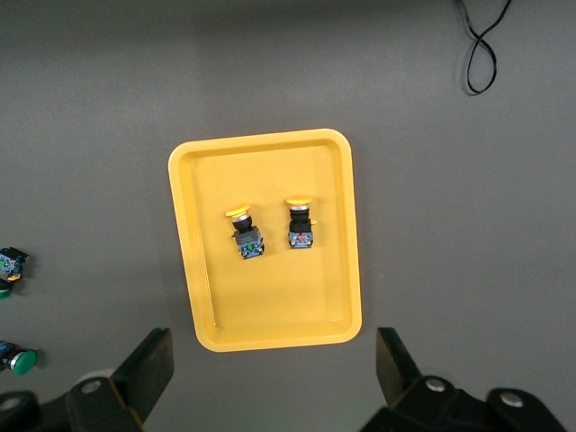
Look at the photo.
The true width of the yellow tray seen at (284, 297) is 26 centimeters.
